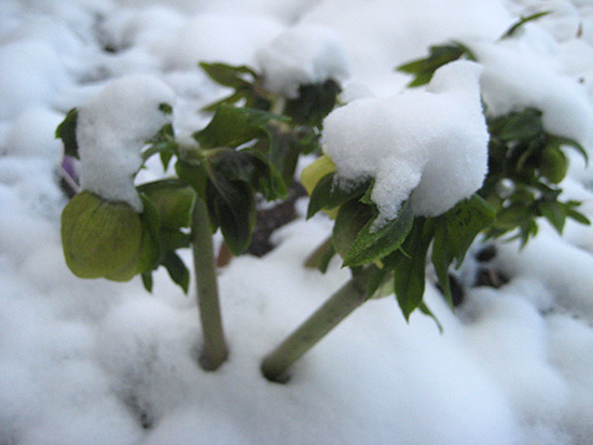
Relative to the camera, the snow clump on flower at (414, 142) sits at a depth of 16 cm.
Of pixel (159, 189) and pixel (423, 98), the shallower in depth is pixel (423, 98).
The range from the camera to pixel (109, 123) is 19 cm.
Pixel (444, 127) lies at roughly 16 cm from the camera.
